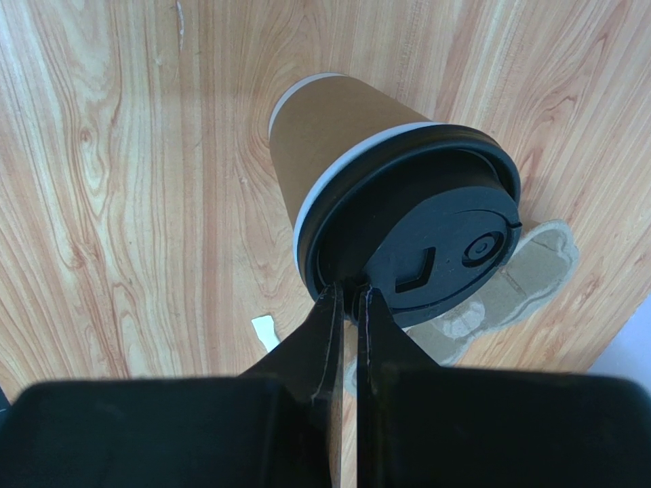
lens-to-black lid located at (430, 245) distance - 5.7 inches
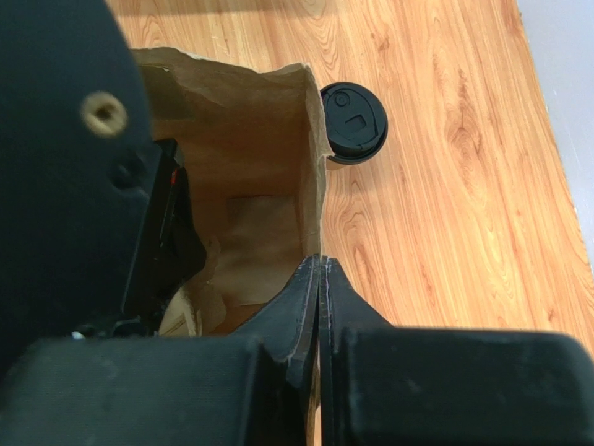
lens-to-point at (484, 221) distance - 21.1 inches
